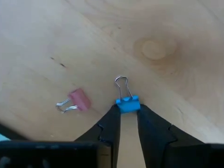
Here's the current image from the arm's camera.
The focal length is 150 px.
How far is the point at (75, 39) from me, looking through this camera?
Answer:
3.7 in.
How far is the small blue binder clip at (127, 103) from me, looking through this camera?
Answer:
4.0 in.
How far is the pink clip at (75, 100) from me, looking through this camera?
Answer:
4.3 in.
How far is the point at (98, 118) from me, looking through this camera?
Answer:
4.4 in.
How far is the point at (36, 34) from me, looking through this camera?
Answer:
3.7 in.
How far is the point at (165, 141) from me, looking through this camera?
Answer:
2.3 in.
